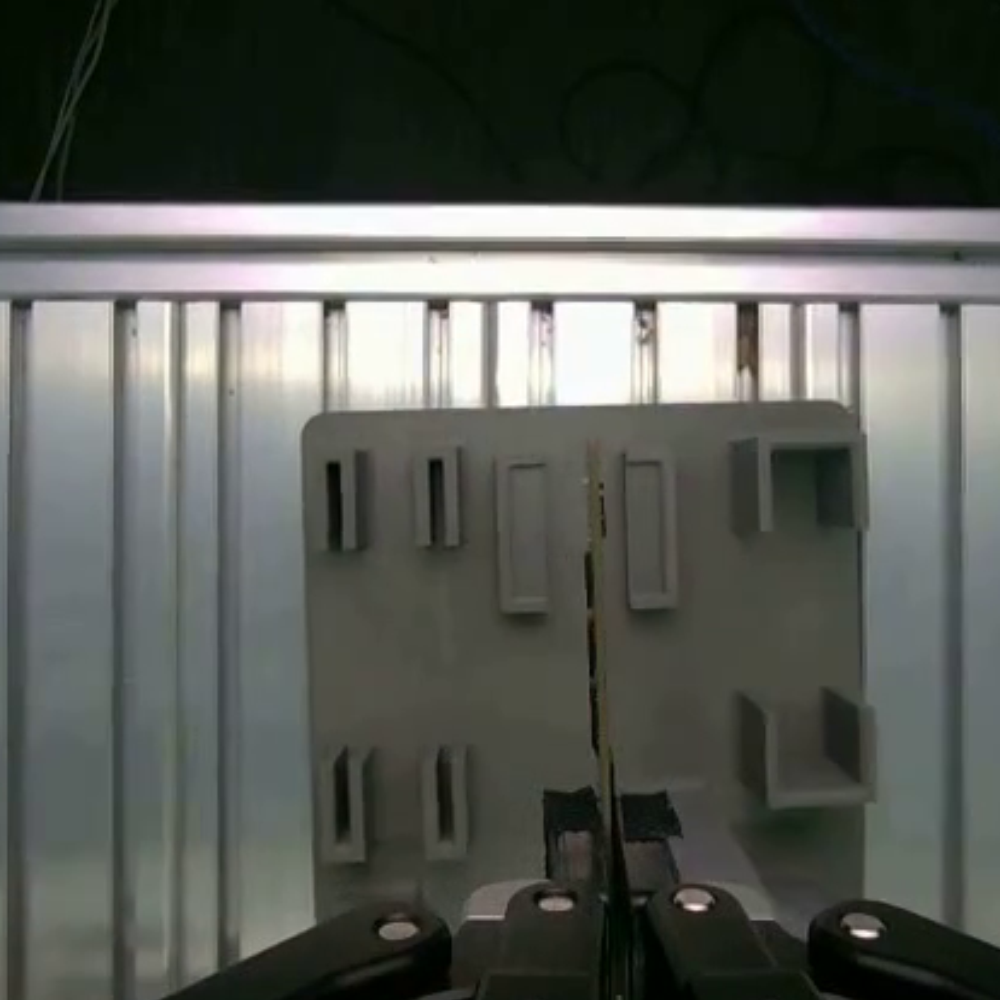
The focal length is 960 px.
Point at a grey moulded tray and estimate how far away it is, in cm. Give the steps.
Pixel: (443, 520)
Edges: (311, 664), (861, 646)
Apparent span = sqrt((861 - 311)^2 + (664 - 646)^2) = 550 px
True span: about 20.7 cm
Depth = focal length * true span / apparent span = 960 * 20.7 / 550 = 36.1 cm
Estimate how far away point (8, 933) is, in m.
0.358
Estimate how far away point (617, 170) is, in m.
1.209
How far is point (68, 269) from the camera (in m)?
0.362
